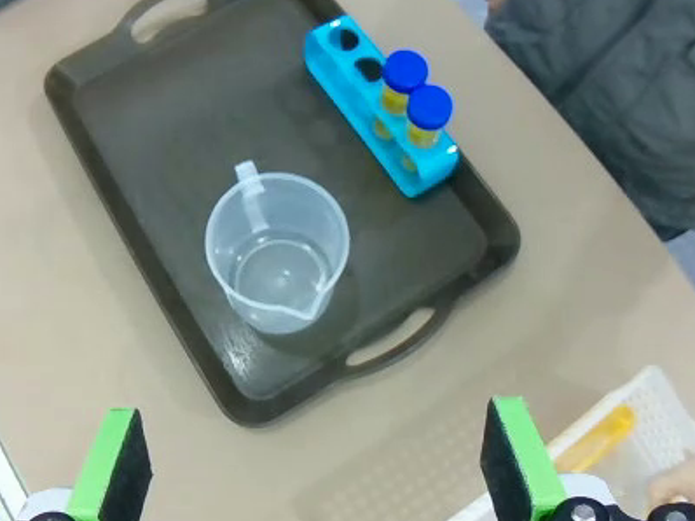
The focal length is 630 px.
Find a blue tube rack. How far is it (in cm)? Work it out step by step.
Location: (346, 69)
Endpoints: (321, 26), (439, 182)
Size in pixels = sqrt((439 - 321)**2 + (182 - 26)**2) = 196 px
Real size ~ 17.4 cm
Depth = focal length * real size / size in pixels = 630 * 17.4 / 196 = 55.9 cm
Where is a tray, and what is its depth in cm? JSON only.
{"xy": [213, 93], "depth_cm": 58.4}
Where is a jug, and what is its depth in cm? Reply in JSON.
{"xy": [276, 233], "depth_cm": 50.5}
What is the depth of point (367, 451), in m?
0.482
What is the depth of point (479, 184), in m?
0.526
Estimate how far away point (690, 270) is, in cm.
138.7
